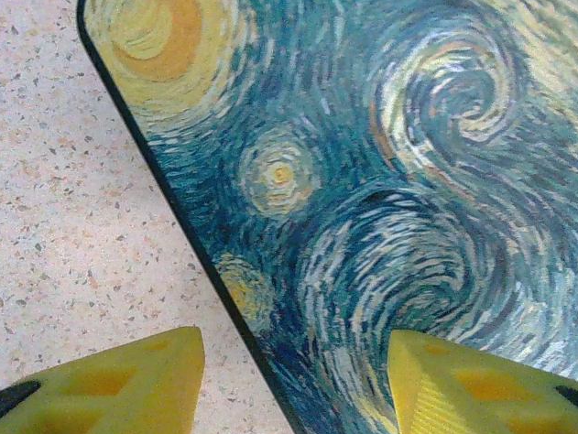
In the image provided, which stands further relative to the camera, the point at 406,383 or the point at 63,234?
the point at 63,234

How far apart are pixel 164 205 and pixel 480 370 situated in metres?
0.15

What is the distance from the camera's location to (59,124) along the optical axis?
0.547ft

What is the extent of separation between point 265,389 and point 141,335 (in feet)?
0.22

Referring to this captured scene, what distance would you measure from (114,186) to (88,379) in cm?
12.0

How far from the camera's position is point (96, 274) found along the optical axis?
0.546ft

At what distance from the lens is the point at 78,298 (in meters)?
0.17

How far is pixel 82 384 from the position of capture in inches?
2.61

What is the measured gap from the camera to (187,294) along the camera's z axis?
0.17m

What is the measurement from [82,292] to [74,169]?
2.28 inches

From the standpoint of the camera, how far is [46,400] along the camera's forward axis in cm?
5.8

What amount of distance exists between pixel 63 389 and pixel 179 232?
114 mm

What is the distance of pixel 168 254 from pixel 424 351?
13.0 cm

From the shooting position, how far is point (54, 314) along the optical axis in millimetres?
163

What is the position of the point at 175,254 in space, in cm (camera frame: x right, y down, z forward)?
(-5.5, 1.8, 17.2)

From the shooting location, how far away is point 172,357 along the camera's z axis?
0.242ft

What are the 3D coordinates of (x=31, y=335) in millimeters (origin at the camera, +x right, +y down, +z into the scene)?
(-117, 54, 161)

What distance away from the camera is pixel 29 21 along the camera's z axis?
167mm

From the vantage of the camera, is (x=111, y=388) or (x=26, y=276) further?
(x=26, y=276)

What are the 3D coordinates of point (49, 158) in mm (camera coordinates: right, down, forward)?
(-112, -27, 166)
